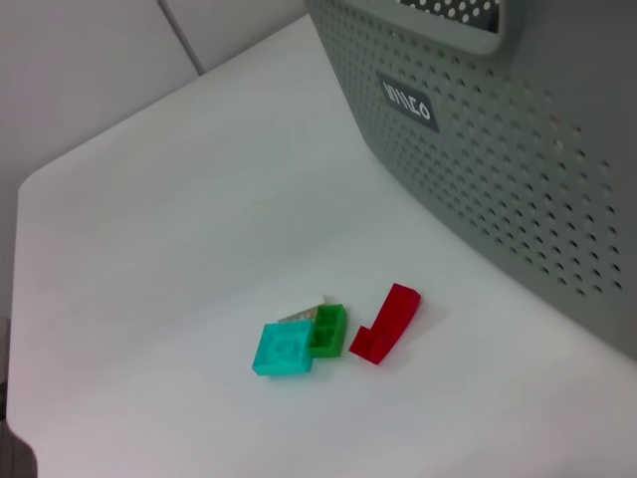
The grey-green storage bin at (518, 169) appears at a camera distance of 0.25 m.
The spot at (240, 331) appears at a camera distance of 0.39 m.
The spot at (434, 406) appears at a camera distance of 0.30 m.
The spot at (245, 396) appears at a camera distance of 0.35 m.
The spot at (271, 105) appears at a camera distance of 0.59 m.
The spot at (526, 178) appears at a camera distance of 0.24 m.
